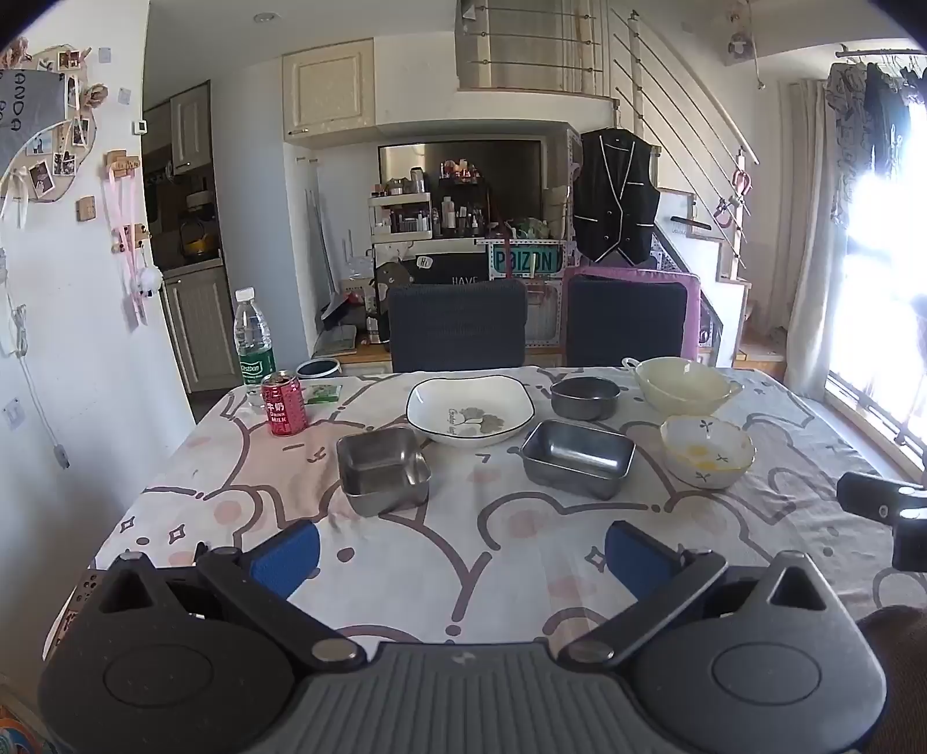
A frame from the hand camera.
Can you estimate how long the red can is (centimetres)? -> 11
The patterned tablecloth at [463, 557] is how far from the camera (centimetres)? -> 45
Which is farther out, the round dark metal bowl at [583, 398] or the small white flowered bowl at [707, 449]? -> round dark metal bowl
Estimate depth: the red can. Use centimetres. -> 66
